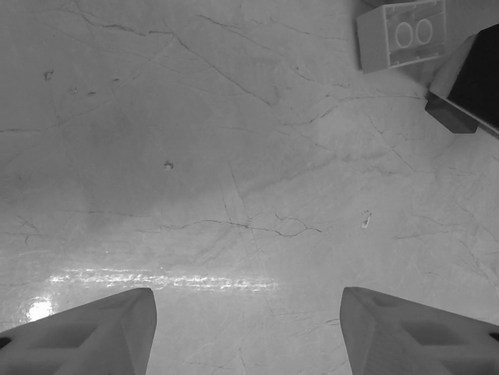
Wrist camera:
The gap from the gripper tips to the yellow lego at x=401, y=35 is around 0.167 m.
